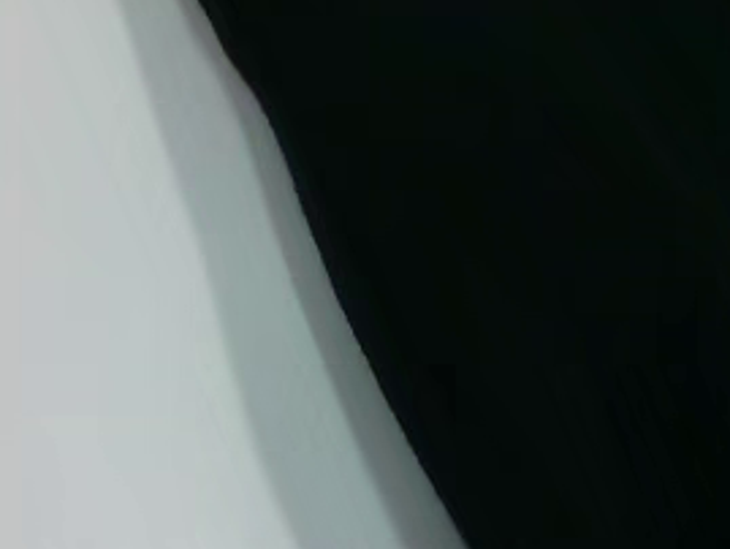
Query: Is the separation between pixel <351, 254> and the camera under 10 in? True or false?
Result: True
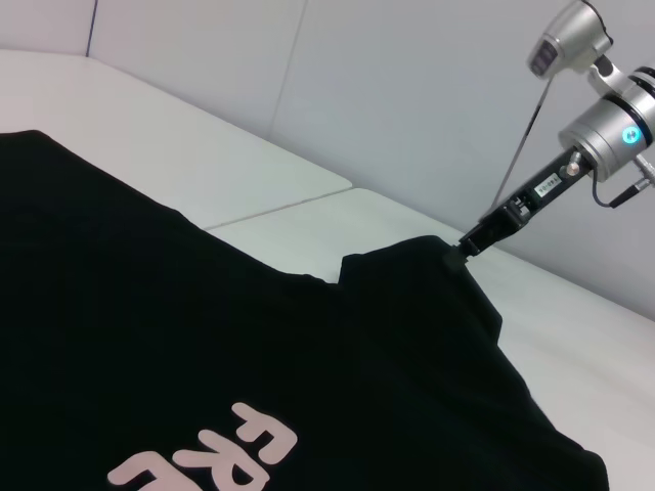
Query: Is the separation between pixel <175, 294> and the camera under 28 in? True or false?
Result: True
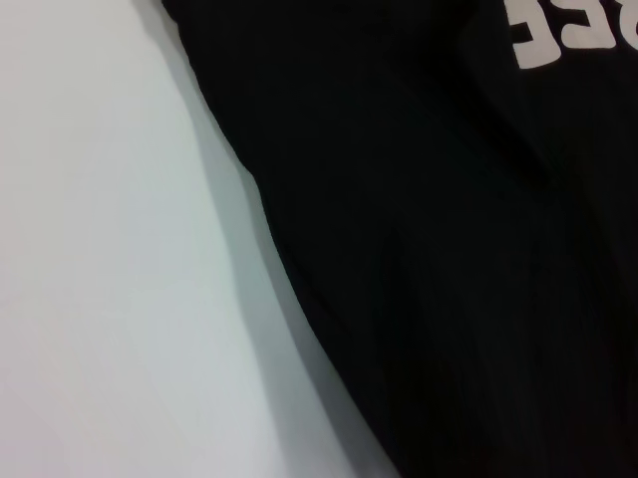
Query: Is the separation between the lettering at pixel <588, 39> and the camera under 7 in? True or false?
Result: False
